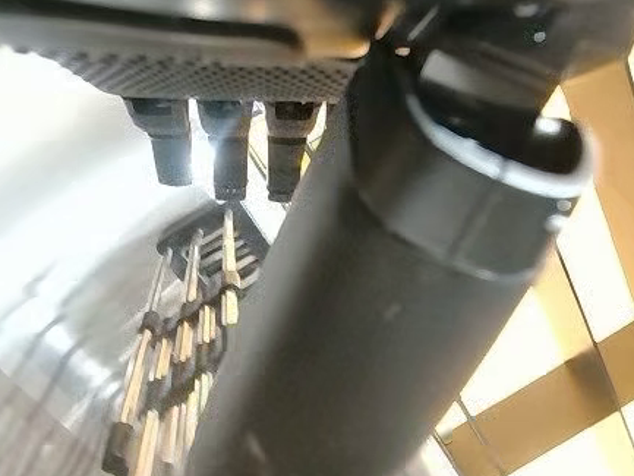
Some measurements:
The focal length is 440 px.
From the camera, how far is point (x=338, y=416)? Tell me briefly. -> Around 63 mm.
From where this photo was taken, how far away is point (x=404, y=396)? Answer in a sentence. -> That's 62 mm.
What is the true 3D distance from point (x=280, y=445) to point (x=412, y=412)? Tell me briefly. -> Around 20 mm.
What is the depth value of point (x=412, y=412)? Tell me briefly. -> 63 mm, roughly.
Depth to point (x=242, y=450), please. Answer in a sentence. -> The depth is 70 mm.
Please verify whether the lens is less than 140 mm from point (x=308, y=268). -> yep
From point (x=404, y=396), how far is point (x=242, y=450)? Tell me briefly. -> 27 mm
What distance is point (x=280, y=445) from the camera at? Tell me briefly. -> Around 66 mm.
